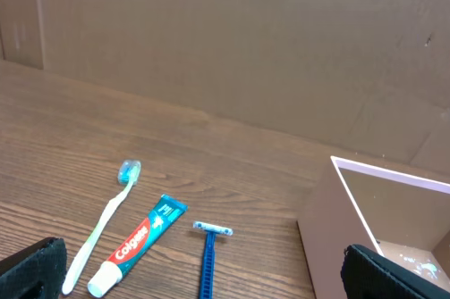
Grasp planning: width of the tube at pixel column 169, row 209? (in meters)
0.021 meters
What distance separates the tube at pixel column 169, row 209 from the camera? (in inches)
13.3 inches
